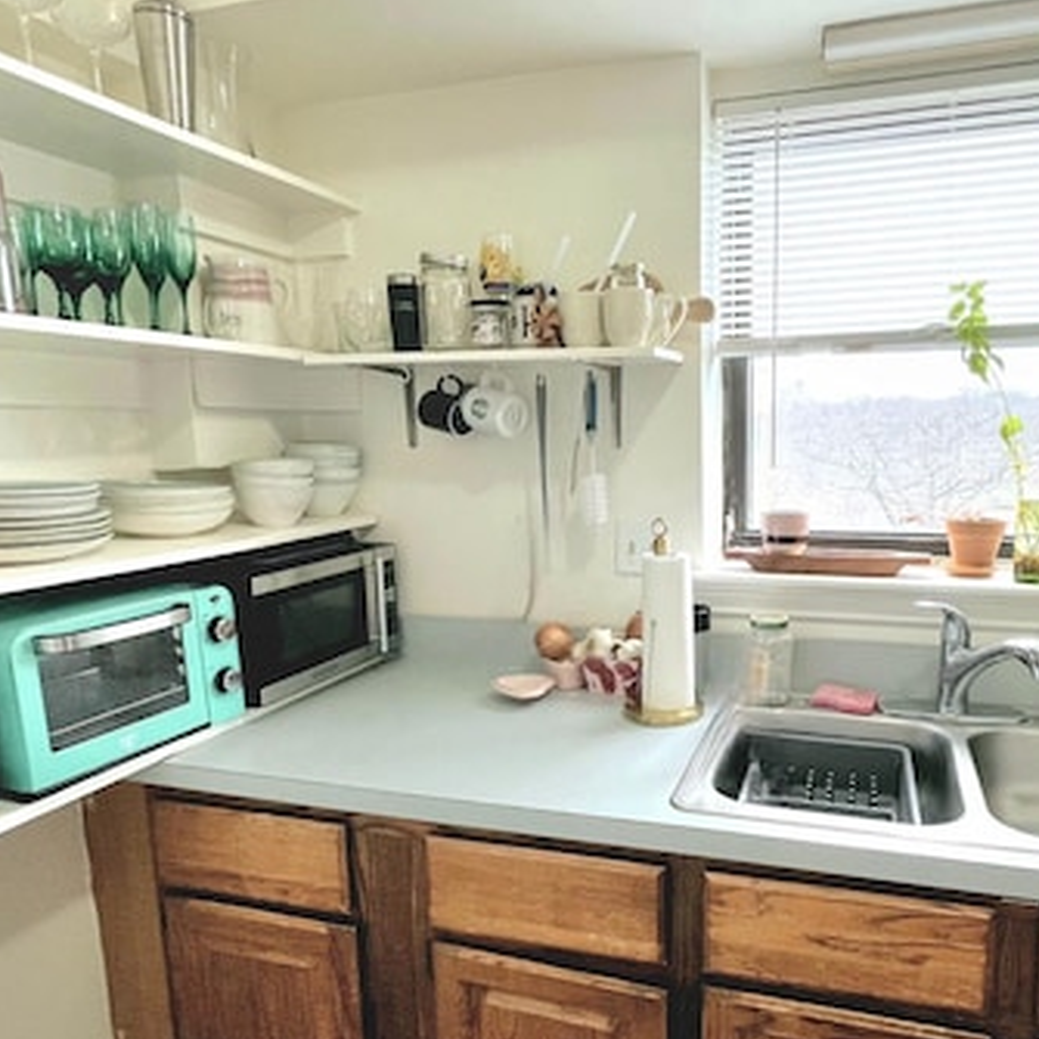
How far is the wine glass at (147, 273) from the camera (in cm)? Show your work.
Edges: (142, 203), (147, 329)
Actual size: about 21.8 cm
Apparent size = sqrt((147 - 142)^2 + (329 - 203)^2) = 126 px
Focal length: about 840 px
Distance from the camera = focal length * actual size / apparent size = 840 * 21.8 / 126 = 145.3 cm
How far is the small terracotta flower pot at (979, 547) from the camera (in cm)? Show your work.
Edges: (976, 516), (976, 578)
Actual size: about 12.4 cm
Apparent size = 578 - 516 = 62 px
Distance from the camera = focal length * actual size / apparent size = 840 * 12.4 / 62 = 168.0 cm
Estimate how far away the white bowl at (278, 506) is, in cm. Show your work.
Edges: (236, 502), (310, 503)
Actual size: about 14.9 cm
Apparent size = sqrt((310 - 236)^2 + (503 - 502)^2) = 74 px
Distance from the camera = focal length * actual size / apparent size = 840 * 14.9 / 74 = 169.1 cm
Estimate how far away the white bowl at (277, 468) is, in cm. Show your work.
Edges: (231, 467), (314, 466)
Actual size: about 16.3 cm
Apparent size = sqrt((314 - 231)^2 + (467 - 466)^2) = 83 px
Distance from the camera = focal length * actual size / apparent size = 840 * 16.3 / 83 = 165.0 cm
